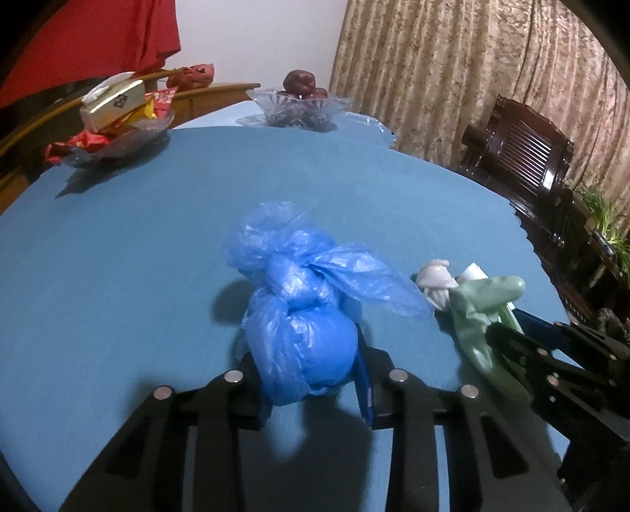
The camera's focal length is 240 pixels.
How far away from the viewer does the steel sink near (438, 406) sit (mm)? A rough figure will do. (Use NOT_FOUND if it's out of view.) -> NOT_FOUND
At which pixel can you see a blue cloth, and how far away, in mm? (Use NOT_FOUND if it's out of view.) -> (117, 255), 172 millimeters
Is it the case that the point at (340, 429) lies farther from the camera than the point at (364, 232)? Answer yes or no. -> No.
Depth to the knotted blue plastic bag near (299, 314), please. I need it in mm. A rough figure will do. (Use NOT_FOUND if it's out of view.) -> 87 millimeters.
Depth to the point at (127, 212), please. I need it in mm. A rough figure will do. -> 218 millimeters.
